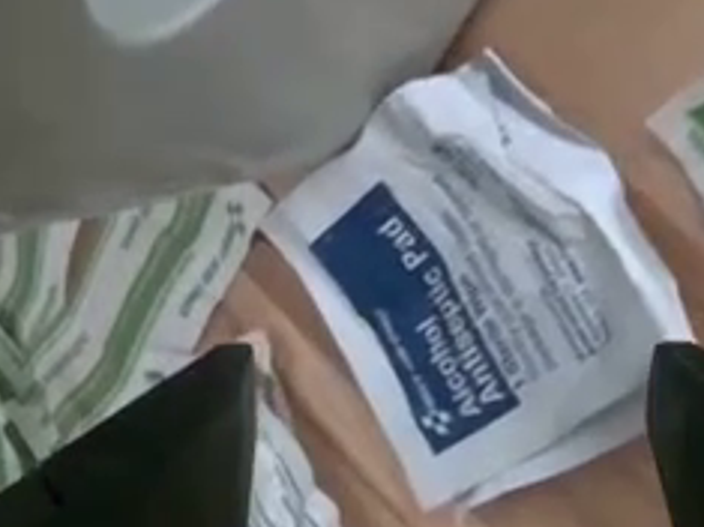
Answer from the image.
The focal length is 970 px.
What's the camera depth reading for pixel (211, 115), in cm? Reply in plain English.
Answer: That's 11.7 centimetres.
Which lies at a shorter distance from the camera: pixel (519, 429) or pixel (274, 408)? Reply in plain English.
Answer: Pixel (519, 429) sits closer.
Measure how much further back pixel (582, 139) is relative to pixel (696, 435). Measure in cm. Reply in plain English.
Answer: Something like 3.6 centimetres.
